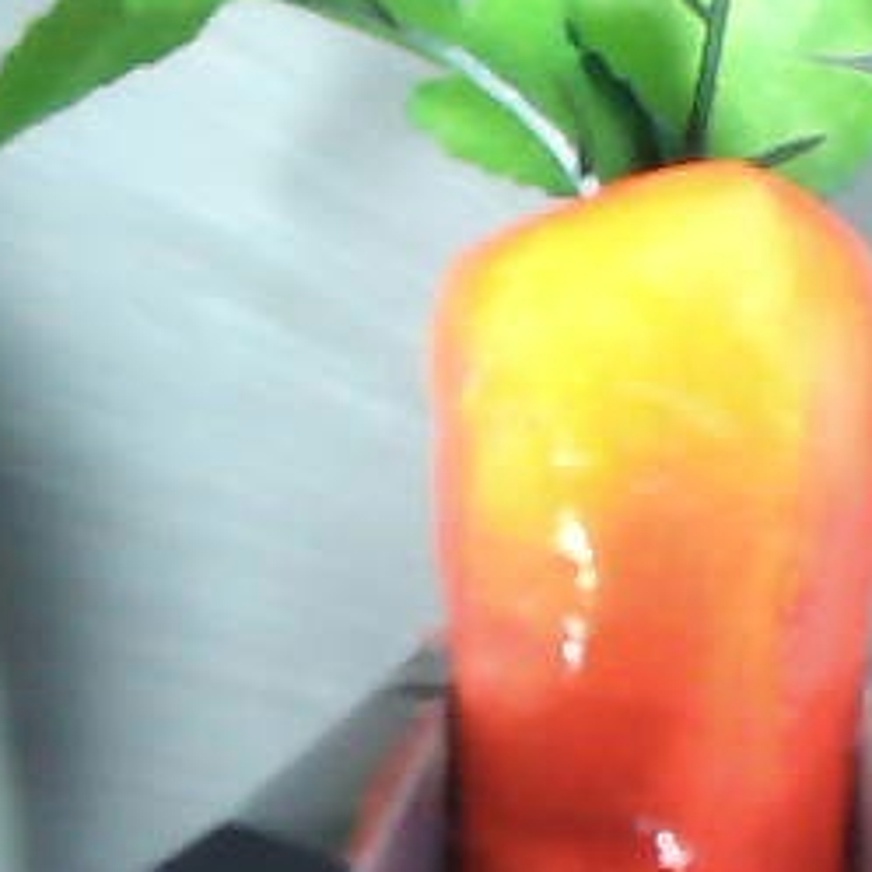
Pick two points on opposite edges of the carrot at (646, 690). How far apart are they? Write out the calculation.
Physical span ~ 2.9 cm
Edge pixels: (457, 695), (863, 685)
Span in the image = sqrt((863 - 457)**2 + (695 - 685)**2) = 406 px
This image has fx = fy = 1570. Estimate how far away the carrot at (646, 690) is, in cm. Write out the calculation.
Distance from the camera = focal length * physical span / span in the image = 1570 * 2.9 / 406 = 11.2 cm
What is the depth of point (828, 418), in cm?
11.0
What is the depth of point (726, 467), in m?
0.107
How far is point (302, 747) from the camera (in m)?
0.109
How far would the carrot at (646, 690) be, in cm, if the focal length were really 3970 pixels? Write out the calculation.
Distance from the camera = focal length * physical span / span in the image = 3970 * 2.9 / 406 = 28.4 cm
